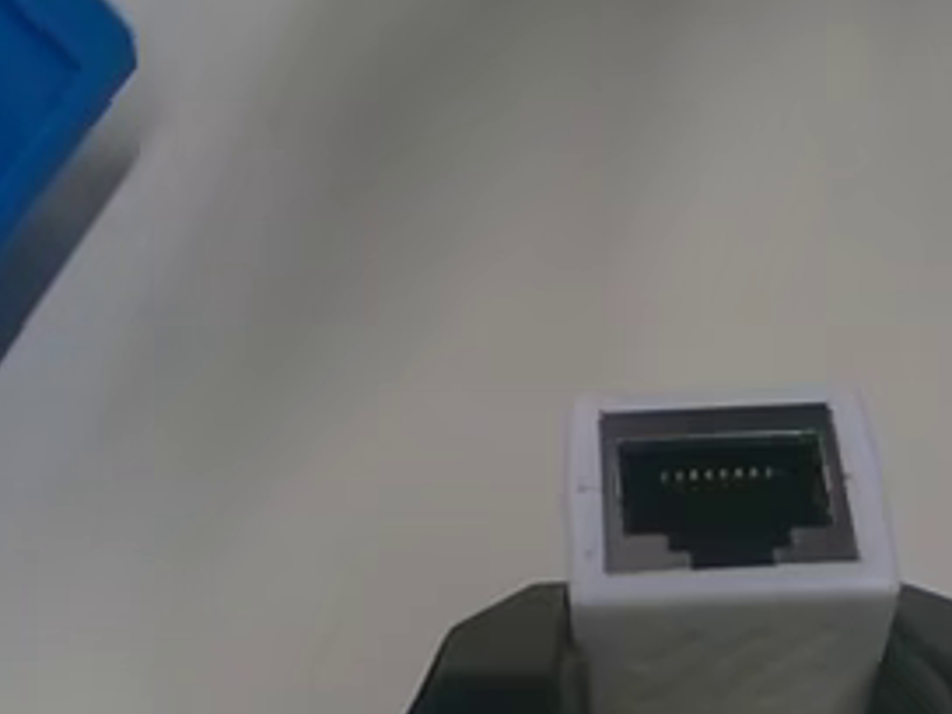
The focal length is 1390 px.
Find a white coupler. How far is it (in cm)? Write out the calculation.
Position in the image: (719, 596)
Edge pixels: (576, 630), (891, 620)
Size in pixels = √((891 - 576)² + (630 - 620)²) = 315 px
True size ≈ 2.0 cm
Depth = focal length · true size / size in pixels = 1390 · 2.0 / 315 = 8.8 cm
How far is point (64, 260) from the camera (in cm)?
25.5
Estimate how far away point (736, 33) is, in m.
0.301
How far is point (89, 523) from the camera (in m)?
0.218
